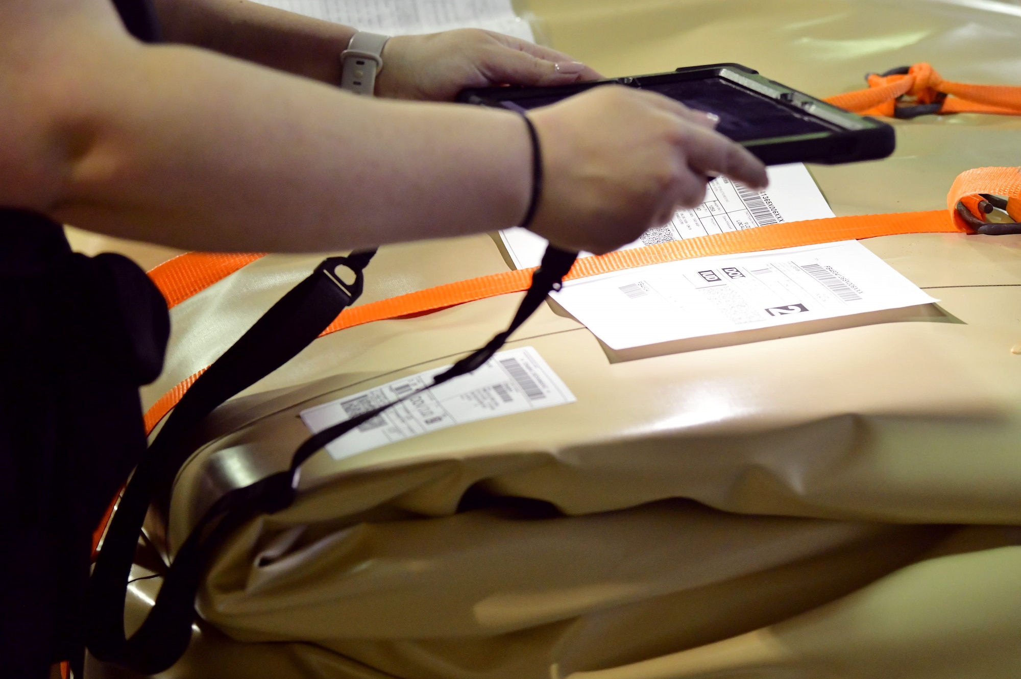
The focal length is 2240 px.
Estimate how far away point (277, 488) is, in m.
1.374
